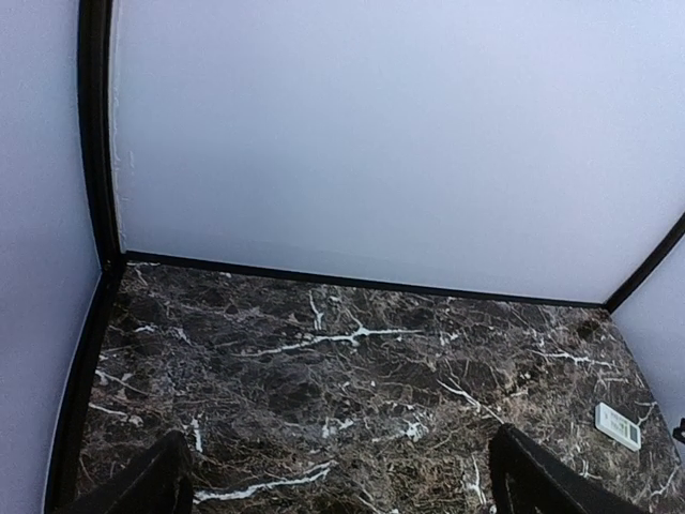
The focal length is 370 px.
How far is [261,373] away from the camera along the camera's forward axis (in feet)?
1.422

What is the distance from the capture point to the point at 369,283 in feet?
1.988

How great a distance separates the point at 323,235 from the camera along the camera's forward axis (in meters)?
0.546

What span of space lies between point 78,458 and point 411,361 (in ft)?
1.480

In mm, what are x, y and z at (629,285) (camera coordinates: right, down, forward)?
(818, 74, 783)

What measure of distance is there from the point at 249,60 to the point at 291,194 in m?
0.189

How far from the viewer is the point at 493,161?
0.486 m

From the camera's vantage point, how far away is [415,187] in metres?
0.506

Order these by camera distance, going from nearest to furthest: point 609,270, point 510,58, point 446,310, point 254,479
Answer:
point 254,479
point 510,58
point 446,310
point 609,270

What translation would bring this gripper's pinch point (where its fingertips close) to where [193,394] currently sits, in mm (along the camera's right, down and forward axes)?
(-165, 103, 292)

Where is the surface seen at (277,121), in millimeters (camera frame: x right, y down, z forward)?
(-66, -162, 413)

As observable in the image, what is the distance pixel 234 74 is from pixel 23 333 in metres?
0.348

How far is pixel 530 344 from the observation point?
24.07 inches

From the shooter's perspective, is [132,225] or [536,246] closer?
[132,225]

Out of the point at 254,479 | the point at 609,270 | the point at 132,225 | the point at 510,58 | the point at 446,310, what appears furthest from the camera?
the point at 609,270

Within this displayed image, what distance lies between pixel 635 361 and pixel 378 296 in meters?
0.717

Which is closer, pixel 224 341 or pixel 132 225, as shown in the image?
pixel 224 341

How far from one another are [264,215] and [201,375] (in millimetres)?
232

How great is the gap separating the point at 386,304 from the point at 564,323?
446 mm

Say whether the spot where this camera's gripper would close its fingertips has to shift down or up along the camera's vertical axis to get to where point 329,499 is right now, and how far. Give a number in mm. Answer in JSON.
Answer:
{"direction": "down", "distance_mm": 208}

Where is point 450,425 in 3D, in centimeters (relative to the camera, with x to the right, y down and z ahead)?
(15.9, 22.8, 44.9)

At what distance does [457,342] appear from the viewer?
565 mm

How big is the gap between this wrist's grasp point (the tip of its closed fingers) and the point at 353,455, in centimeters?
34.5

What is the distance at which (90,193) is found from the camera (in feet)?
1.325

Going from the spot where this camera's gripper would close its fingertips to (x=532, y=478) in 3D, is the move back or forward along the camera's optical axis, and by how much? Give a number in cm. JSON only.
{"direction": "back", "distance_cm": 2.5}

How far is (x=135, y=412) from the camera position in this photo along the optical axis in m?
0.344

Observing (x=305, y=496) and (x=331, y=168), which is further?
(x=331, y=168)
